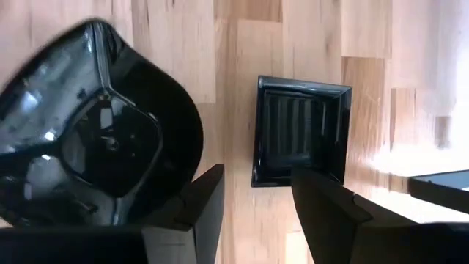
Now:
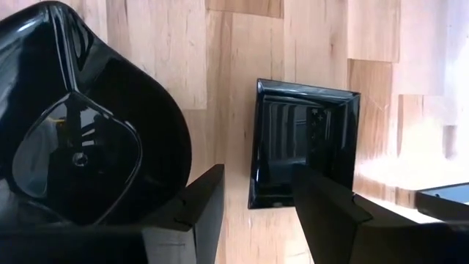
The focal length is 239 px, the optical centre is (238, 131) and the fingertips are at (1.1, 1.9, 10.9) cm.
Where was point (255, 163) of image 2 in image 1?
[257, 152]
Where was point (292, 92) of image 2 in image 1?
[289, 87]
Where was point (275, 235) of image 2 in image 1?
[276, 211]
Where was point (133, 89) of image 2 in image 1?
[155, 85]
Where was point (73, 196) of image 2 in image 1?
[108, 173]
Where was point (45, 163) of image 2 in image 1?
[86, 146]
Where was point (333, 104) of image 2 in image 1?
[328, 97]
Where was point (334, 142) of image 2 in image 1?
[329, 131]
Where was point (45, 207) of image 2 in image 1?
[86, 181]
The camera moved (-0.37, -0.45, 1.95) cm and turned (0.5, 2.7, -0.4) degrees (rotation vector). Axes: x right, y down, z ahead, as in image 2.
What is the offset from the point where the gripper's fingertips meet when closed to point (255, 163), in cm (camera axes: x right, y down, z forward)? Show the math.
Match in image 1: (257, 152)
Lens distortion: small
Corrected for the turn = (257, 152) rotated by (-0.5, -2.7, 0.4) degrees = (246, 154)
Disparity in x = 246 − 255 = -9 px, too small to triangulate
Depth ≈ 12.2 cm
Right of the camera = (x − centre x) × depth / focal length = (255 − 238) × 12.2 / 239 = 0.9 cm
Down from the camera = (y − centre y) × depth / focal length = (163 − 131) × 12.2 / 239 = 1.6 cm
From the fingertips = (right, down, depth) − fingertips = (0.9, 1.6, 12.2) − (1.1, 1.9, 10.9) = (-0.2, -0.3, 1.3) cm
Between the fingers? maybe
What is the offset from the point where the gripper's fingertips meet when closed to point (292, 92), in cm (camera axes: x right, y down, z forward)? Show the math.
Match in image 1: (289, 87)
Lens distortion: small
Corrected for the turn = (289, 87) rotated by (-0.5, -2.7, 0.4) degrees = (278, 90)
Disparity in x = 278 − 292 = -14 px
Pixels from centre = 278 − 238 = 40 px
Depth = (focal length × move right − pixels from centre × move ahead) / disparity = (239 × (-0.37) − 40 × 1.95) / (-14) = (-88.43 − 78) / (-14) = -166.43 / (-14) = 11.9 cm
Right of the camera = (x − centre x) × depth / focal length = (292 − 238) × 11.9 / 239 = 2.7 cm
Down from the camera = (y − centre y) × depth / focal length = (92 − 131) × 11.9 / 239 = -1.9 cm
From the fingertips = (right, down, depth) − fingertips = (2.7, -1.9, 11.9) − (1.1, 1.9, 10.9) = (1.6, -3.8, 1.0) cm
Between the fingers? no
